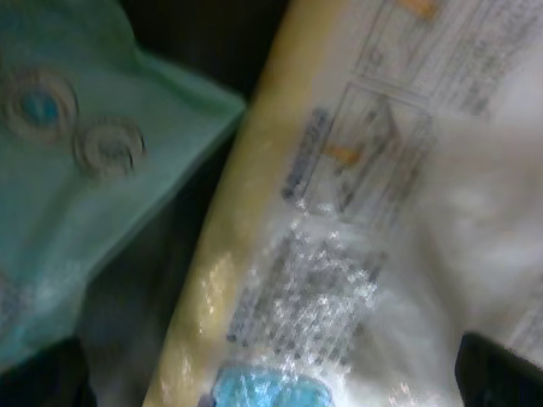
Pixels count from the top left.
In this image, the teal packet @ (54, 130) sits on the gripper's left.
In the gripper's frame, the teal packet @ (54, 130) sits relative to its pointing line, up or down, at 52 millimetres up.
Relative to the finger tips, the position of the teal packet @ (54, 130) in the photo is higher.
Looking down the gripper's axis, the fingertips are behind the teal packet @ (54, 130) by 15 millimetres.
